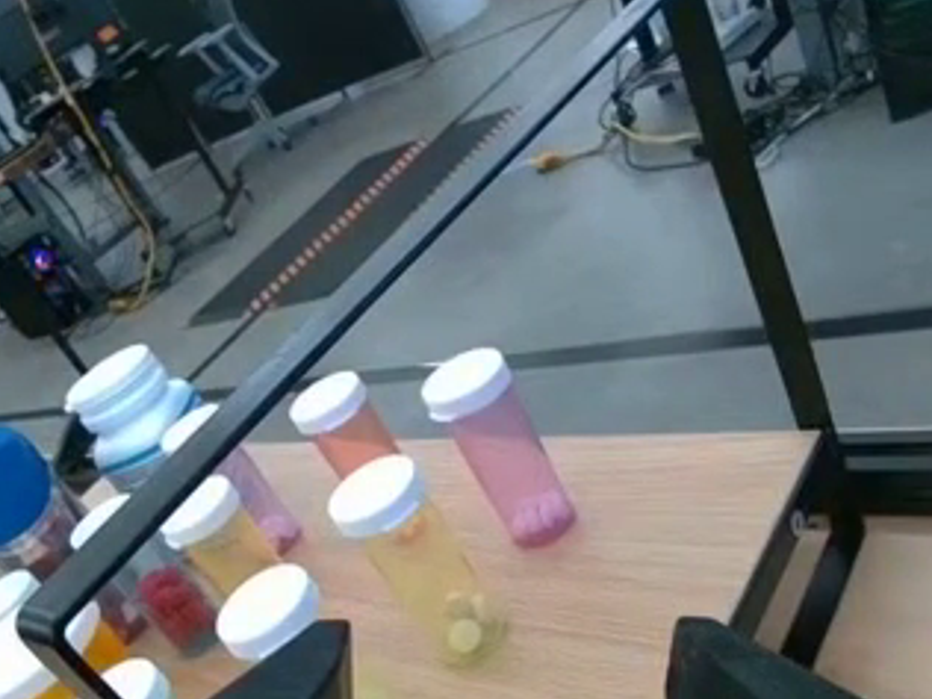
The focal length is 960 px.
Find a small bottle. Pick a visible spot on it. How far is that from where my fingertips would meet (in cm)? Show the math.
Where the fingertips would meet: at (519, 658), depth: about 10.9 cm
Small bottle: at (467, 390), depth: about 27.7 cm
Ahead = object depth - fingertip depth = 27.7 - 10.9 = 16.8 cm
Right of the fingertips: about 0.1 cm
Down from the fingertips: about -4.9 cm
Distance = sqrt(ahead^2 + right^2 + down^2) = sqrt(16.8^2 + 0.1^2 + (-4.9)^2) = 17.5 cm
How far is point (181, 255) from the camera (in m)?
5.181
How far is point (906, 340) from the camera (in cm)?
177.0
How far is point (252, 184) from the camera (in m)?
5.577
